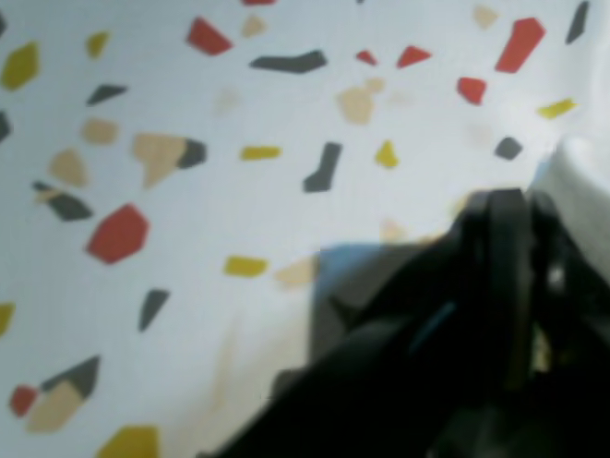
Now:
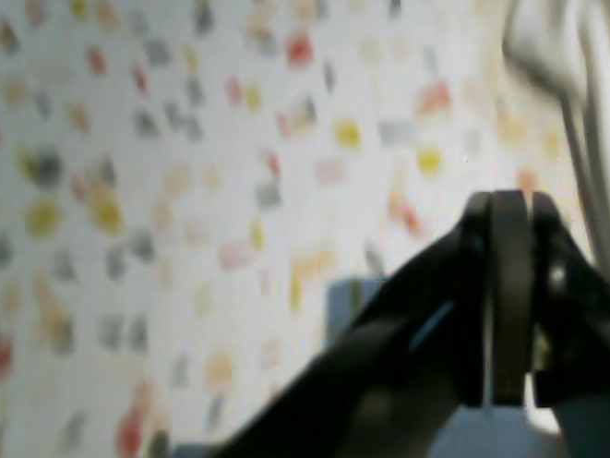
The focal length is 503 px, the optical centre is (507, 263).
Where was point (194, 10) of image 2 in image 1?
out of view
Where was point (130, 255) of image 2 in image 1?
out of view
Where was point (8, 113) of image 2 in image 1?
out of view
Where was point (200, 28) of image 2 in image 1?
out of view
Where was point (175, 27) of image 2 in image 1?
out of view
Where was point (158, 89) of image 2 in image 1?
out of view
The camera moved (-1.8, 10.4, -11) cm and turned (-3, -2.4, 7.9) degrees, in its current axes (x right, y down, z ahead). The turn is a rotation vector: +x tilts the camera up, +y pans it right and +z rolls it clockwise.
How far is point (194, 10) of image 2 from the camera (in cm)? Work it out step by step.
Same point in image 1: out of view, so can't triangulate
Depth ≈ 22.5 cm
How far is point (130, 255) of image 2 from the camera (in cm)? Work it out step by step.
Same point in image 1: out of view, so can't triangulate
Depth ≈ 19.3 cm
